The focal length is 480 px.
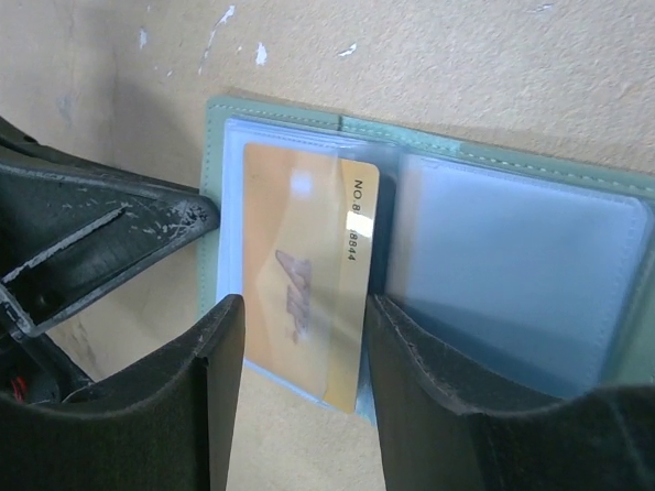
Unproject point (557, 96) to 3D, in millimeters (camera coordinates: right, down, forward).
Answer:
(55, -36, 117)

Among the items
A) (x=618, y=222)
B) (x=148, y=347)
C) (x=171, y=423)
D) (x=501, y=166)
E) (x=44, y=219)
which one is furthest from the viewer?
(x=148, y=347)

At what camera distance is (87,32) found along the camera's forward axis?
22.7cm

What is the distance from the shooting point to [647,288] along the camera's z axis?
0.11 metres

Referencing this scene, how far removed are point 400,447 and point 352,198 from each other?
0.07 meters

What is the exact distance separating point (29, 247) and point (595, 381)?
0.612 feet

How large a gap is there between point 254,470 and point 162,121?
0.17m

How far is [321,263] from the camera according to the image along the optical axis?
0.15m

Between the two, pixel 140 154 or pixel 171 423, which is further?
pixel 140 154

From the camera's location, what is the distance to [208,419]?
91 mm

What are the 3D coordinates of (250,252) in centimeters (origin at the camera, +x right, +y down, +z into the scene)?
(-2.8, 0.3, 17.3)

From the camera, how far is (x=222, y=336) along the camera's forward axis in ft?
0.35

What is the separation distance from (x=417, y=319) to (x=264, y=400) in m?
0.10

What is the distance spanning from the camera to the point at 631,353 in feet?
0.38

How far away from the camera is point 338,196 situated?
145mm

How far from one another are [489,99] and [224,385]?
0.10 meters

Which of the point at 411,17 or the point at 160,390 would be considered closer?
the point at 160,390

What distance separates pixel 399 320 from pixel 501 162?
5.0 cm

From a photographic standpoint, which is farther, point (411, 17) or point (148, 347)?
point (148, 347)

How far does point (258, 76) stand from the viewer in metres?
0.17

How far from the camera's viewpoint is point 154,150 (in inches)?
8.51

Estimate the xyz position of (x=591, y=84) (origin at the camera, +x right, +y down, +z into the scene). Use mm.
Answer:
(61, -37, 112)

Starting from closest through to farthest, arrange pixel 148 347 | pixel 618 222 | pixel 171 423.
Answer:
1. pixel 171 423
2. pixel 618 222
3. pixel 148 347
